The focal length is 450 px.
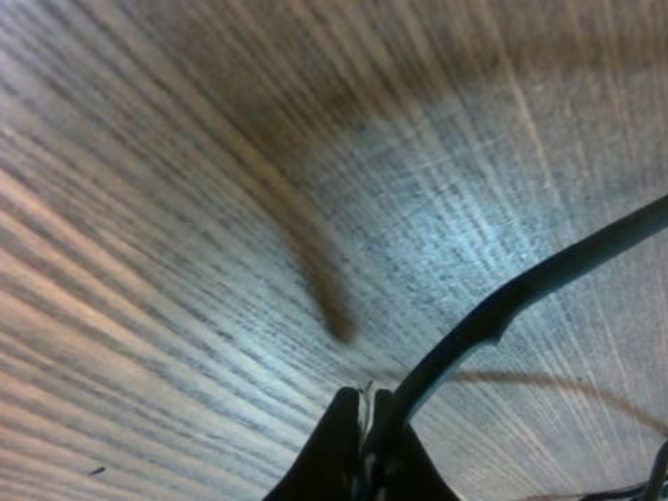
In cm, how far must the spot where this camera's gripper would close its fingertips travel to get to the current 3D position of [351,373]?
1.3

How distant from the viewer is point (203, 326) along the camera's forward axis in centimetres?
8.8

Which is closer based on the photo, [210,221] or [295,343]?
[210,221]

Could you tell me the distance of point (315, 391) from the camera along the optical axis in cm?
10.9

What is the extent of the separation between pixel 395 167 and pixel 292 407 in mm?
69

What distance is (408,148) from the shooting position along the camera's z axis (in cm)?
6.9

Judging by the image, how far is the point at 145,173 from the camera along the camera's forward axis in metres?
0.066

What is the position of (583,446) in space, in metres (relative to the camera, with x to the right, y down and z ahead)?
(0.098, 0.077, 0.168)

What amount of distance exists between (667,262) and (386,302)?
67 mm

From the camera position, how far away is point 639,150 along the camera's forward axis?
0.076 metres

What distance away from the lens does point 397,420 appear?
7.5cm

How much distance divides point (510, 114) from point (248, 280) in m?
0.052

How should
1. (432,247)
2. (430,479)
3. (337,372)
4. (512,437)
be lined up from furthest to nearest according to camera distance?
(512,437) → (337,372) → (432,247) → (430,479)

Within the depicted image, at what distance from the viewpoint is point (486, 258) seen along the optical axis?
0.287 feet

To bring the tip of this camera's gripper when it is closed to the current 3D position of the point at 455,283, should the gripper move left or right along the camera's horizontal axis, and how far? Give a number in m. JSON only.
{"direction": "right", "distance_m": 0.018}

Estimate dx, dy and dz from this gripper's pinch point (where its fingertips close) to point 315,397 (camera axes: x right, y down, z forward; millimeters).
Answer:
(-11, 2, 16)

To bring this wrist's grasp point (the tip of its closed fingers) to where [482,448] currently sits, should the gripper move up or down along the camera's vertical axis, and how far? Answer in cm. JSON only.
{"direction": "down", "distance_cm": 3.4}

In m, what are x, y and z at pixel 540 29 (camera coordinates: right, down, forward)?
(0.028, -0.030, 0.060)

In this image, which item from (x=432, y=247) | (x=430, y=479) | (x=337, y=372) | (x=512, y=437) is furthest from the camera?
(x=512, y=437)

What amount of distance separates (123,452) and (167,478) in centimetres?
1.9

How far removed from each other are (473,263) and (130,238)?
62 millimetres

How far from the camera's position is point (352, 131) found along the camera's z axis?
0.216 feet

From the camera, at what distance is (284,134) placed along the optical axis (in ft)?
0.212

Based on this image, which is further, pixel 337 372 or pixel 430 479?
pixel 337 372

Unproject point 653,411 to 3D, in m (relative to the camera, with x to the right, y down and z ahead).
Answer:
(0.119, 0.060, 0.157)

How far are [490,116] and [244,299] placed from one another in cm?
5.3

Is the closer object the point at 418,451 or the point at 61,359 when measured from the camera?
the point at 418,451
